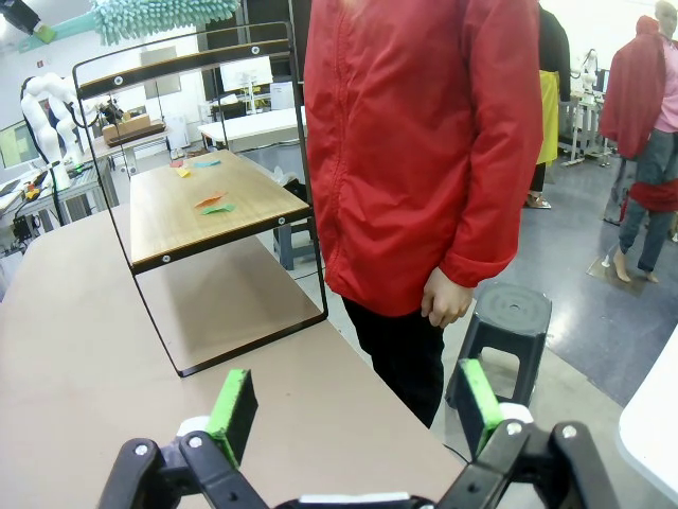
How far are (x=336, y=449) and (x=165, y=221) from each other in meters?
0.323

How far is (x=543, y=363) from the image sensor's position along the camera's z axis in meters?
1.393

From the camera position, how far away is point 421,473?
304 millimetres

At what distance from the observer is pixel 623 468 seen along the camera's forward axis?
89.9 centimetres

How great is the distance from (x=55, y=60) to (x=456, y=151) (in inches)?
259.33

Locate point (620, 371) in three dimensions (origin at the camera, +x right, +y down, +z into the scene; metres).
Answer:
(1.181, 0.449, 1.254)

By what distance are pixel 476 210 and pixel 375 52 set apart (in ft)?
0.893

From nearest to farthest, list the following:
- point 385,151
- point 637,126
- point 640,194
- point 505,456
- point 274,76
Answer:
point 505,456 < point 385,151 < point 637,126 < point 640,194 < point 274,76

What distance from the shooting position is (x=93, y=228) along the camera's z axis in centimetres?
87.9

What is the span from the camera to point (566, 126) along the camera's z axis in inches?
157.79

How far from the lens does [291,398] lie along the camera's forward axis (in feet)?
1.296

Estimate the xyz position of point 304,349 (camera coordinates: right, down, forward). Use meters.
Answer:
(-0.044, 0.104, 0.461)

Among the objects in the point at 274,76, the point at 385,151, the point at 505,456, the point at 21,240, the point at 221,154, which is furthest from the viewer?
the point at 274,76

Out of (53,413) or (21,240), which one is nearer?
(53,413)

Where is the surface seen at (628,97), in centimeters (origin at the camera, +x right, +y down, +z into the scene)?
(145.6, -84.7, 138.7)

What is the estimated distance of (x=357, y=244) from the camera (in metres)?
0.642

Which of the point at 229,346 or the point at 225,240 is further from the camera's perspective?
the point at 229,346

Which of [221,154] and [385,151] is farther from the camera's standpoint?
[221,154]

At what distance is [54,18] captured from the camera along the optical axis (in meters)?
3.754

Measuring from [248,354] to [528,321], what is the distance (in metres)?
0.975

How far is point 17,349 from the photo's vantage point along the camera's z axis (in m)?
0.471

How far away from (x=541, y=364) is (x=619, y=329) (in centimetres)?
52.5

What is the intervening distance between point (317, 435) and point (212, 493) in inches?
11.66
